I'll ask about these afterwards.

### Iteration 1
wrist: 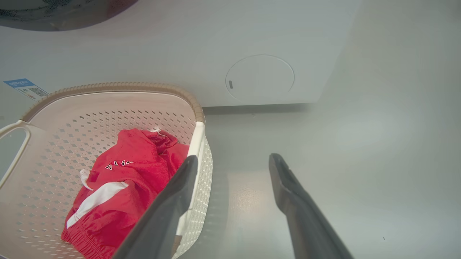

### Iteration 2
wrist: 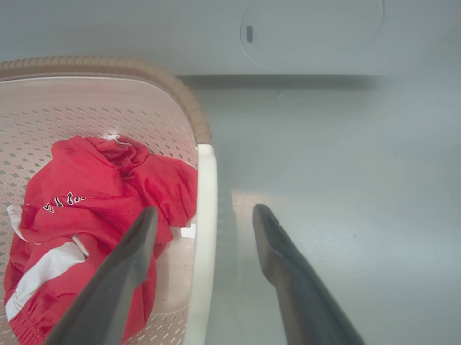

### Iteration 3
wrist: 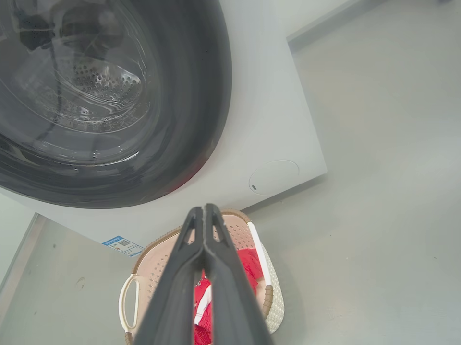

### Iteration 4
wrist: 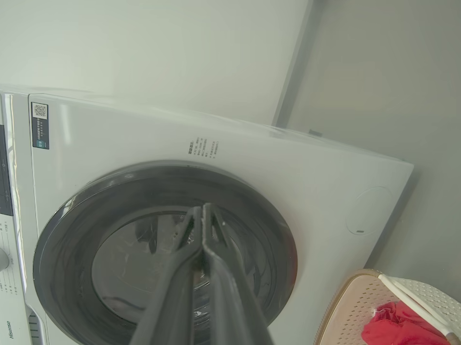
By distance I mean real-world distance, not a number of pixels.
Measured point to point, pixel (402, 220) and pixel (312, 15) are 75.8 cm apart.
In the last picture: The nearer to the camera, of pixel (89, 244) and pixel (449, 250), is pixel (89, 244).
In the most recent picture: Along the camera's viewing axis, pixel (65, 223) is 32.6 cm out.
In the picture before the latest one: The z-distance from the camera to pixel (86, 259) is 69.5 cm.
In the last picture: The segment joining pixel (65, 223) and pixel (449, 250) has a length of 64.8 cm.
